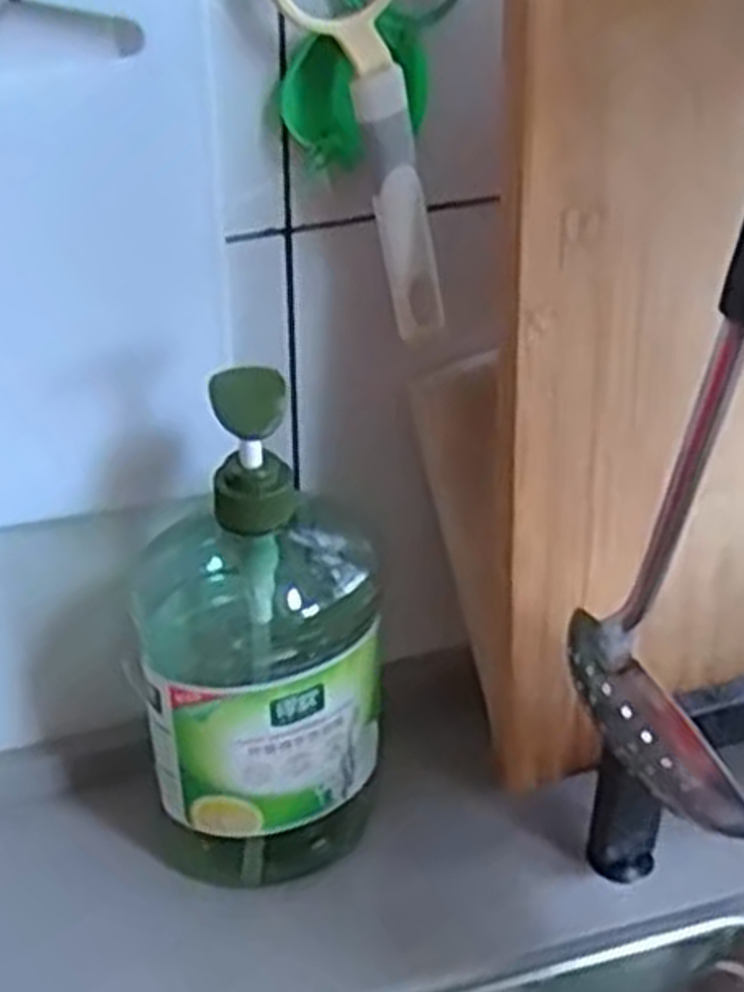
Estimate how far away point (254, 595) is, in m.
0.517
